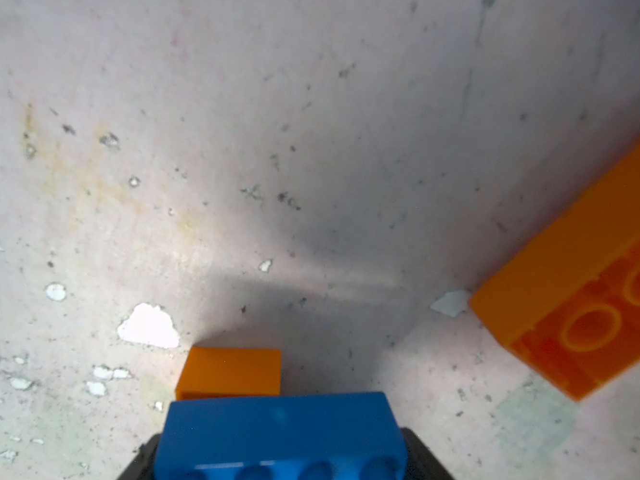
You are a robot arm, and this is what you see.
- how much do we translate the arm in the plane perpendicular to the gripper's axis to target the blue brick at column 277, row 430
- right: 0.0 in; up: 0.5 in
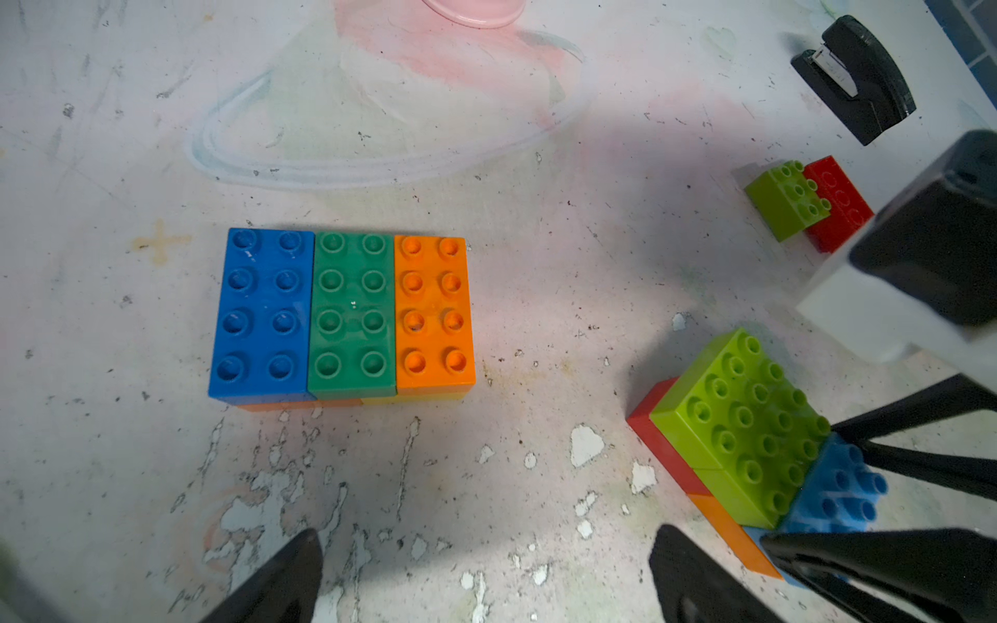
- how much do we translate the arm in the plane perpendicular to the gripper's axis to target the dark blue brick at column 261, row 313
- left: 3.4 in; up: 1.3 in
